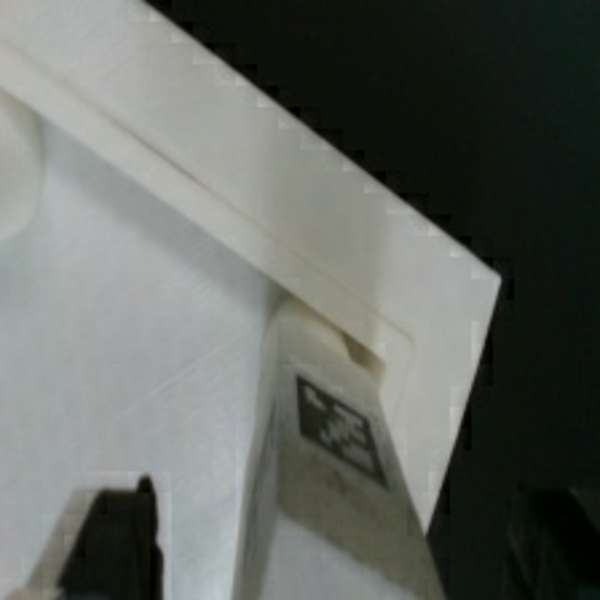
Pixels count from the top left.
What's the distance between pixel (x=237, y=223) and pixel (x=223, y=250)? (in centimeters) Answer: My estimate is 2.8 cm.
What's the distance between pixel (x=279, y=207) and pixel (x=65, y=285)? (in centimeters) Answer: My estimate is 8.3 cm.
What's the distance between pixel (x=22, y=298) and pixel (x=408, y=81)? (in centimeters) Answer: My estimate is 14.3 cm.
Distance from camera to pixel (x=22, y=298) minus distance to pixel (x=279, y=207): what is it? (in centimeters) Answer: Roughly 2.6 cm farther from the camera.
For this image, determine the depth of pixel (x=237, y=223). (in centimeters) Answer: I'd estimate 12.5 cm.
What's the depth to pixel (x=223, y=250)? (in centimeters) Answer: The camera is 15.1 cm from pixel (x=223, y=250).
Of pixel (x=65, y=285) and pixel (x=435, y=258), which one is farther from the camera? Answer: Pixel (x=65, y=285) sits farther back.
